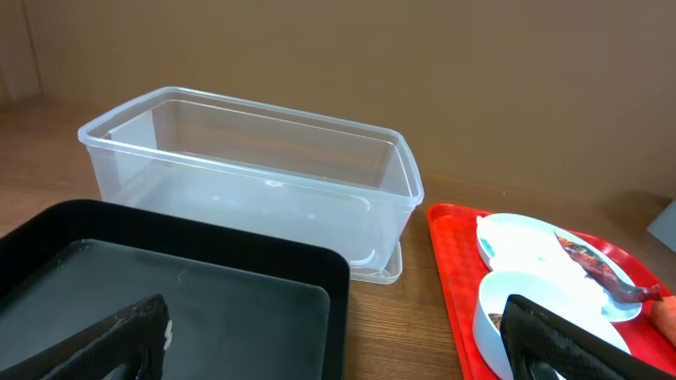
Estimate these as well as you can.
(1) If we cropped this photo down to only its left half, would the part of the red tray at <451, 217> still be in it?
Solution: no
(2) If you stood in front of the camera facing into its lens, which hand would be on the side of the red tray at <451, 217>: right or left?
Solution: left
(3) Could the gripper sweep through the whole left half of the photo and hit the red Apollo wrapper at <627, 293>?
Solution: no
